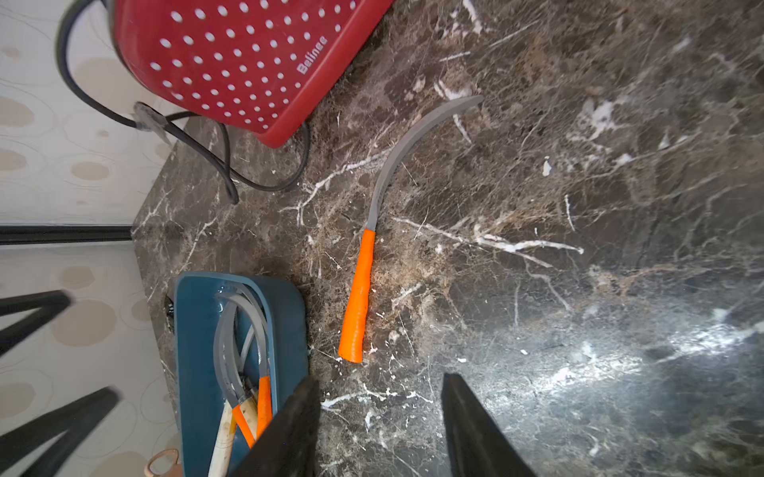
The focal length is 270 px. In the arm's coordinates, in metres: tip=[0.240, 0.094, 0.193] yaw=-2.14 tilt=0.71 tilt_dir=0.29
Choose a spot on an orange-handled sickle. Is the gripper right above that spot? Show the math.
Orange-handled sickle: at (354, 326)
Spot straight below the gripper: (489, 292)
Error right in the image ~ -0.142 m
Error up in the image ~ -0.051 m
Image right, in the arm's axes = (cos(yaw), sin(yaw)) = (cos(-2.14), sin(-2.14)) = (-0.539, -0.842)
Image up, in the arm's axes = (-sin(yaw), cos(yaw)) = (0.842, -0.539)
Move = error right * image right + error up * image up = -0.142 * (-0.539, -0.842) + (-0.051) * (0.842, -0.539) = (0.034, 0.147) m
New position = tip + move = (0.240, 0.094) + (0.034, 0.147) = (0.274, 0.241) m
Length of the move = sqrt(0.034**2 + 0.147**2) = 0.151 m
Lined up (within 0.02 m)? 0.151 >= 0.02, so no
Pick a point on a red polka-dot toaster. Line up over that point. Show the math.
Red polka-dot toaster: at (245, 62)
Spot straight below the gripper: (489, 292)
Error right in the image ~ -0.204 m
Error up in the image ~ 0.203 m
Image right, in the arm's axes = (cos(yaw), sin(yaw)) = (cos(-2.14), sin(-2.14)) = (-0.539, -0.842)
Image up, in the arm's axes = (-sin(yaw), cos(yaw)) = (0.842, -0.539)
Move = error right * image right + error up * image up = -0.204 * (-0.539, -0.842) + 0.203 * (0.842, -0.539) = (0.281, 0.062) m
New position = tip + move = (0.240, 0.094) + (0.281, 0.062) = (0.521, 0.156) m
Length of the move = sqrt(0.281**2 + 0.062**2) = 0.288 m
Lined up before the move (within 0.02 m)? 0.288 >= 0.02, so no
